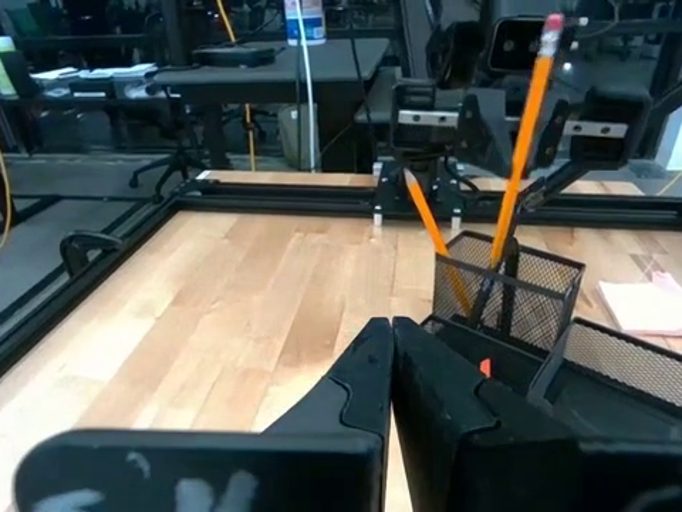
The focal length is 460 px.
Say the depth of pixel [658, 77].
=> Roughly 298 cm.
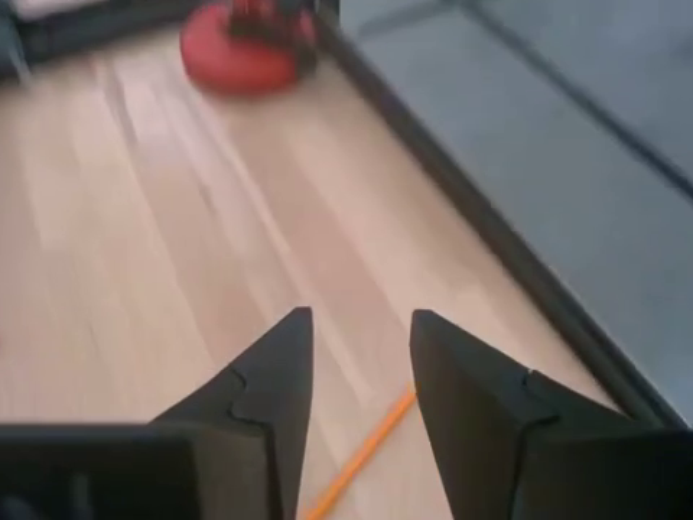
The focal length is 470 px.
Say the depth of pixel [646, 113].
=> Roughly 176 cm.
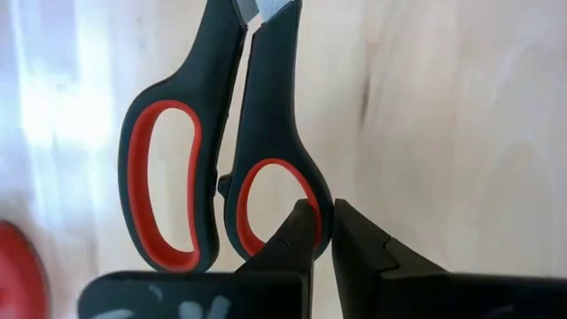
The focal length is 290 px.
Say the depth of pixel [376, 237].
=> Roughly 7 cm.
